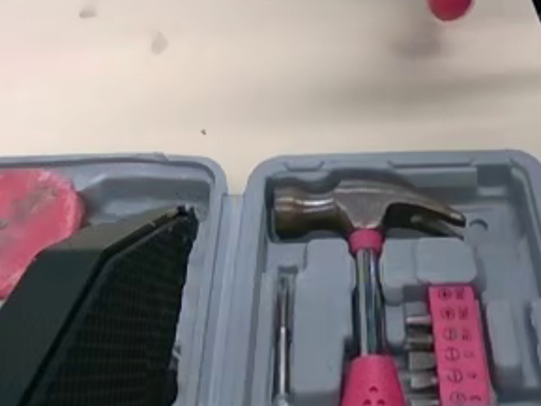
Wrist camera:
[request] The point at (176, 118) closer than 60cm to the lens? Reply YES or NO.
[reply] YES
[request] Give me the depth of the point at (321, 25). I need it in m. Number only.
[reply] 0.389
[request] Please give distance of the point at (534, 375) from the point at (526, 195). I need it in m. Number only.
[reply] 0.076
